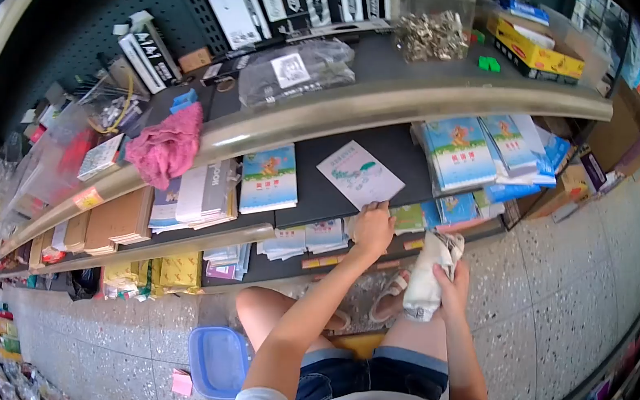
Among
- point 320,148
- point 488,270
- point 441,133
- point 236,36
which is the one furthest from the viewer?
point 488,270

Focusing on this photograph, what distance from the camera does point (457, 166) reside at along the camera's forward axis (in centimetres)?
53.5

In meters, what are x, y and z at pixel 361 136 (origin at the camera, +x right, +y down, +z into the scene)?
(0.117, -0.177, 0.677)

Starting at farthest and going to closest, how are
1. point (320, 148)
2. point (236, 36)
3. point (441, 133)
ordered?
point (320, 148), point (441, 133), point (236, 36)

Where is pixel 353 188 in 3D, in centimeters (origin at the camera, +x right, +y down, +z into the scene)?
(8.1, -2.7, 59.7)

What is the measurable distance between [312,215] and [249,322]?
13.74 inches

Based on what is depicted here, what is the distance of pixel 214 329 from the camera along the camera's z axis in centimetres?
92.4

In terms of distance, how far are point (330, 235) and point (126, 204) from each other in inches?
29.62

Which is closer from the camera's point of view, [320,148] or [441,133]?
[441,133]

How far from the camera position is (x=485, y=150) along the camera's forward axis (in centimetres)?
52.2

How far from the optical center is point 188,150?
0.288 m

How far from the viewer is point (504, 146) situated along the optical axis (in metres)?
0.531

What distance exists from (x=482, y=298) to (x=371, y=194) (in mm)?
883

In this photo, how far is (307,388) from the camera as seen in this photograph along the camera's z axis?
0.453 meters

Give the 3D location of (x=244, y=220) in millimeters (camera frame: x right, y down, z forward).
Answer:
(-187, 51, 607)

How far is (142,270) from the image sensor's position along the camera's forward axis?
83.1cm

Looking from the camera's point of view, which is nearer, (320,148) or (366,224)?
(366,224)

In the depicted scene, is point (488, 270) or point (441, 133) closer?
point (441, 133)

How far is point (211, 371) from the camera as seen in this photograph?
878 millimetres

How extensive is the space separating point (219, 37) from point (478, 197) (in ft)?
3.511

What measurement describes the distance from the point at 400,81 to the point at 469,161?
0.359 metres

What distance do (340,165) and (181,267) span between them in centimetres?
83.8

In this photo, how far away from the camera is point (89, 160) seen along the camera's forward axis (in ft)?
1.054
